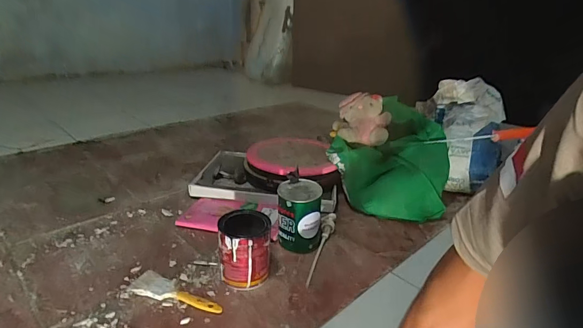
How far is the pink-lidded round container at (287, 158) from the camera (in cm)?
110.5
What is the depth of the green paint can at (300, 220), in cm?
85.5
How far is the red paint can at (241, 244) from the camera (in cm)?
76.2
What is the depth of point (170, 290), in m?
0.70
